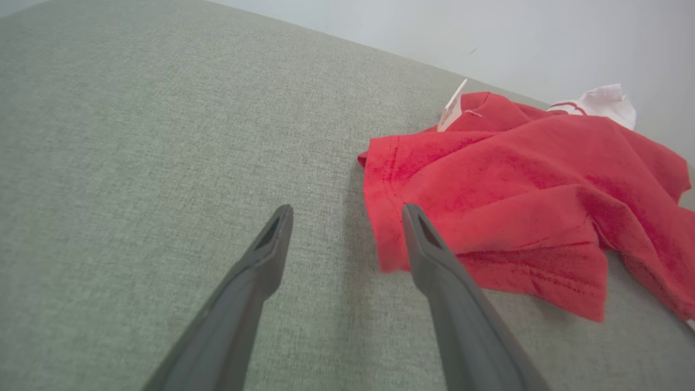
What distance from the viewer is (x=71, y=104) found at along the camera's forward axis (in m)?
0.161

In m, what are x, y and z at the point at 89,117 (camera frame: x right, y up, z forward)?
(-0.159, 0.048, 0.158)

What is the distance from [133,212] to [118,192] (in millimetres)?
16

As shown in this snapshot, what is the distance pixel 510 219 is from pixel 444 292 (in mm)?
102

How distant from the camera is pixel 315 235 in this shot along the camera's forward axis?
147 mm

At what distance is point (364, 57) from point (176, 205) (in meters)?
0.266

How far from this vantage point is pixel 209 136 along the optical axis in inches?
6.72

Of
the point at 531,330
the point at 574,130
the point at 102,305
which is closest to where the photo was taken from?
the point at 102,305

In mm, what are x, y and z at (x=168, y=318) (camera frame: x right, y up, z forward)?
(-77, -53, 111)

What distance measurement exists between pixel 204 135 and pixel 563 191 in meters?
0.226

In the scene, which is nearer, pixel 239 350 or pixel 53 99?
pixel 239 350

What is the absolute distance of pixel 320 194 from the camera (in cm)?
16.4

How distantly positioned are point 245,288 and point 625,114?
16.36 inches

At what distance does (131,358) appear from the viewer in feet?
0.330

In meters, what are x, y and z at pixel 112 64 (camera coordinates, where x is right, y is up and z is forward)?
(-0.178, 0.100, 0.195)

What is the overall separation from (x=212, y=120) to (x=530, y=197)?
20.6 cm

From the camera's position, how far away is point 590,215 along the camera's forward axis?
0.176 metres

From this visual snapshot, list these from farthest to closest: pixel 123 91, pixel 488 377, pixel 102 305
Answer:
1. pixel 123 91
2. pixel 102 305
3. pixel 488 377

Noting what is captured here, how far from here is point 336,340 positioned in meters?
0.121

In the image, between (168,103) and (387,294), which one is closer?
(387,294)

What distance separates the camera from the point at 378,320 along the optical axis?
0.130m

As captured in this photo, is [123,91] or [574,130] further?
[574,130]

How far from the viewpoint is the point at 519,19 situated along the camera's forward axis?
492 mm
